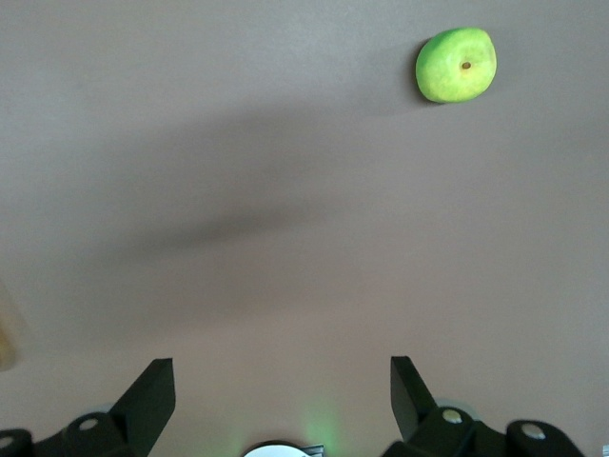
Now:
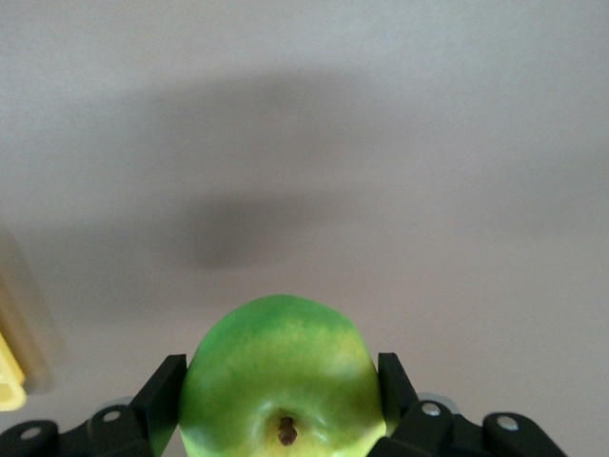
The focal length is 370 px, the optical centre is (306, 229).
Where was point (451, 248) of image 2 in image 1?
[339, 189]
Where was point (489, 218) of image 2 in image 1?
[364, 160]
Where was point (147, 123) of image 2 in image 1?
[73, 107]
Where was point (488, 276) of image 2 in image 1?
[374, 210]
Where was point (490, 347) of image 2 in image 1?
[390, 274]
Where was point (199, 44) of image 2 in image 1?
[107, 38]
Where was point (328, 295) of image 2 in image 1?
[247, 242]
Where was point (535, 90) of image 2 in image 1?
[376, 53]
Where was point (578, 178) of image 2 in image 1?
[424, 120]
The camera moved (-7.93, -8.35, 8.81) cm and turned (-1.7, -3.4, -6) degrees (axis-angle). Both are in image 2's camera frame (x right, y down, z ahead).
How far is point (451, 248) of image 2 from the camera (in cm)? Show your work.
Same point in image 1: (339, 189)
Lens distortion: small
Without the rotation = (339, 189) rotated by (1.7, 3.4, 6) degrees = (366, 182)
Parallax in x = 366 − 451 = -85 px
Pixels from centre = 366 − 306 = 60 px
Depth = (focal length × move right − pixels from centre × move ahead) ÷ parallax = (370 × (-7.93) − 60 × 8.81) ÷ (-85) = (-2934.1 − 528.6) ÷ (-85) = -3462.7 ÷ (-85) = 40.7 cm
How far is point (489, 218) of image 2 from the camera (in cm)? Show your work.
Same point in image 1: (364, 160)
Lens distortion: small
Without the rotation = (364, 160) rotated by (1.7, 3.4, 6) degrees = (395, 155)
Parallax in x = 395 − 489 = -94 px
Pixels from centre = 395 − 306 = 89 px
Depth = (focal length × move right − pixels from centre × move ahead) ÷ parallax = (370 × (-7.93) − 89 × 8.81) ÷ (-94) = (-2934.1 − 784.09) ÷ (-94) = -3718.19 ÷ (-94) = 39.6 cm
